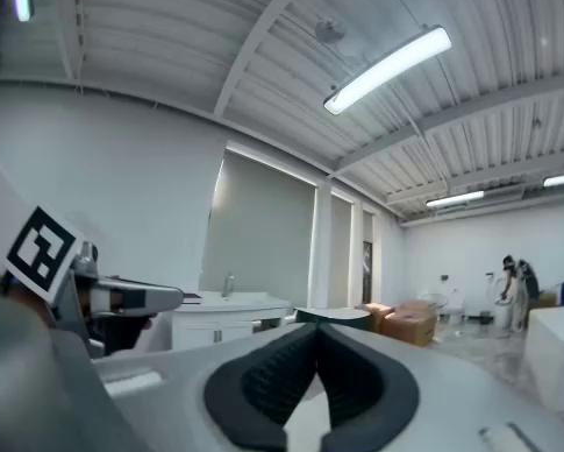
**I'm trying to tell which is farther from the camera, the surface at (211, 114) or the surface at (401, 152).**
the surface at (401, 152)

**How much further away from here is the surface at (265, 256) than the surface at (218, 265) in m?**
about 0.31 metres

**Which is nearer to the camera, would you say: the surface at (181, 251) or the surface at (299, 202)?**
the surface at (181, 251)

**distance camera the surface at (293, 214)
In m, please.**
about 2.53 metres

